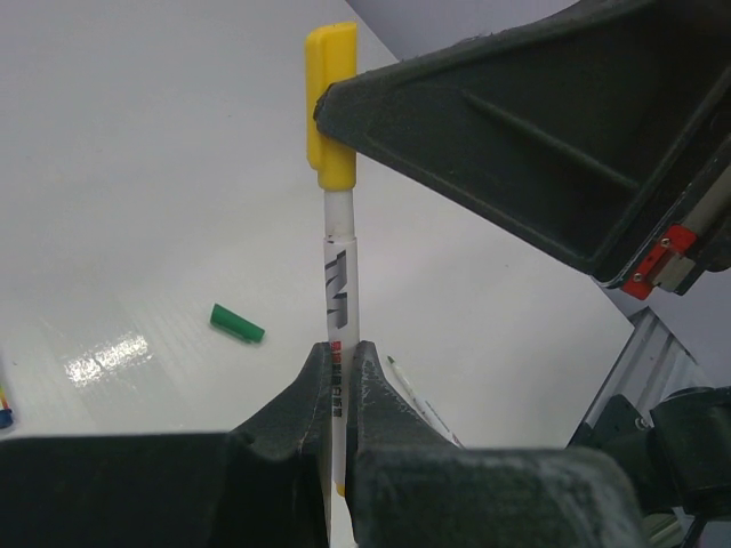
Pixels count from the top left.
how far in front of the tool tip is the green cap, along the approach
0.112m

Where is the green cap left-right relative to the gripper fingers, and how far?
left by 0.088m

